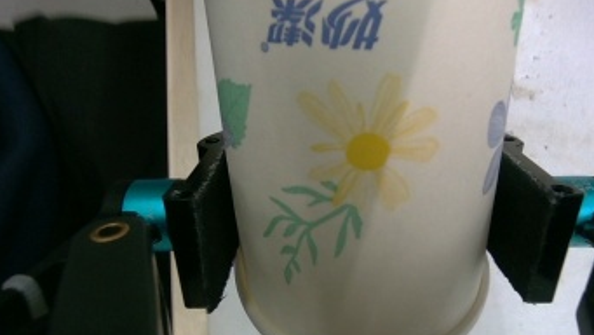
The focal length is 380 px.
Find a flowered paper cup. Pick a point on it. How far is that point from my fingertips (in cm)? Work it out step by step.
Where the fingertips would meet: at (354, 205), depth ≈ 11.2 cm
Flowered paper cup: at (366, 142), depth ≈ 6.9 cm
Forward = object depth - fingertip depth = 6.9 - 11.2 = -4.3 cm
Right of the fingertips ≈ -0.1 cm
Down from the fingertips ≈ -1.5 cm
Straight-line distance = √(forward² + right² + down²) = √((-4.3)² + (-0.1)² + (-1.5)²) = 4.6 cm
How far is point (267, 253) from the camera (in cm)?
8.5
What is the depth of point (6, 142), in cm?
24.0
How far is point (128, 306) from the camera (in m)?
0.056
